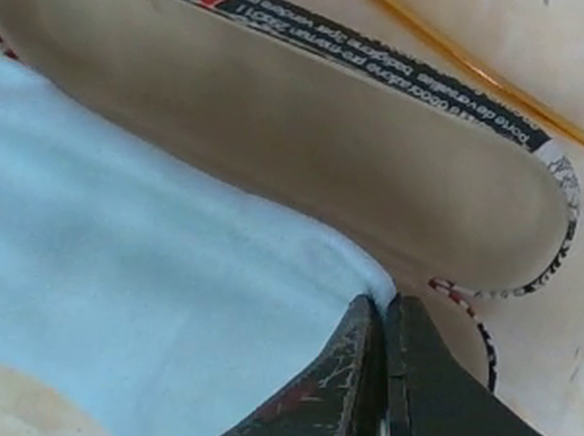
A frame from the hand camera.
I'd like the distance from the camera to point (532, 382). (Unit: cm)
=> Roughly 19.6 cm.
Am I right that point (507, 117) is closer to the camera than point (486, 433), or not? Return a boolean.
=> False
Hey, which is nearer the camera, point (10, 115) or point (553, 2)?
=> Point (10, 115).
